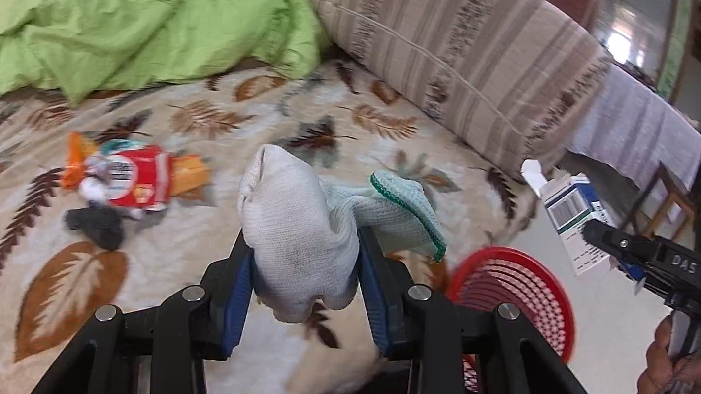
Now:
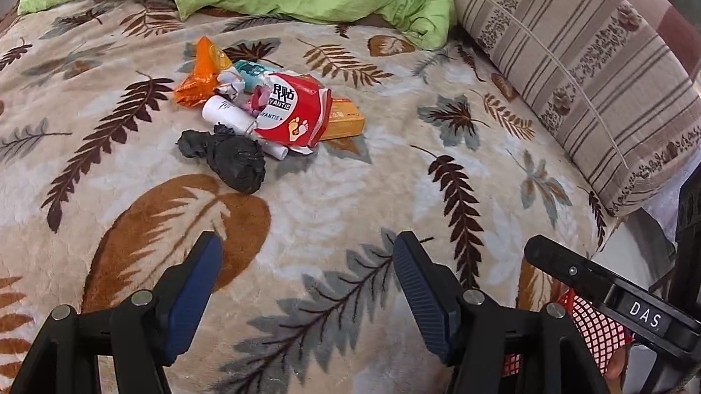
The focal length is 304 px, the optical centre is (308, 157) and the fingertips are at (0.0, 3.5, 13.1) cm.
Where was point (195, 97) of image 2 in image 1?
[75, 181]
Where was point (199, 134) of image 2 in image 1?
[77, 211]
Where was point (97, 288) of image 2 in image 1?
[23, 330]
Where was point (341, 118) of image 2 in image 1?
[186, 173]
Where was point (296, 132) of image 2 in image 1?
[144, 195]
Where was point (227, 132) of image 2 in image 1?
[94, 206]
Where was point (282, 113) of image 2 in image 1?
[126, 183]
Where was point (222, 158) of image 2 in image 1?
[90, 227]
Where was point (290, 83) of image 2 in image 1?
[130, 158]
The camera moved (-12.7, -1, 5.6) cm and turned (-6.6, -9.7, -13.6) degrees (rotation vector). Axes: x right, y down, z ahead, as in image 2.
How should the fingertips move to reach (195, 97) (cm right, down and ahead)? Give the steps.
Same point in image 1: (75, 181)
Lens distortion: too large to triangulate
Depth by eye ≈ 30.6 cm
Right of the camera ≈ -12.1 cm
Down from the camera ≈ -6.4 cm
From the fingertips = (right, down, depth) - fingertips = (-12.1, -6.4, 30.6) - (0.0, 3.5, 13.1) = (-12.1, -9.9, 17.5) cm
Would the fingertips close on that exact spot? no
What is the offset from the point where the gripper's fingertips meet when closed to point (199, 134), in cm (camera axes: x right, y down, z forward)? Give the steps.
Same point in image 1: (77, 211)
Lens distortion: too large to triangulate
Depth by eye ≈ 26.5 cm
Right of the camera ≈ -10.0 cm
Down from the camera ≈ -2.1 cm
From the fingertips = (right, down, depth) - fingertips = (-10.0, -2.1, 26.5) - (0.0, 3.5, 13.1) = (-10.0, -5.6, 13.4) cm
Would the fingertips close on that exact spot? no
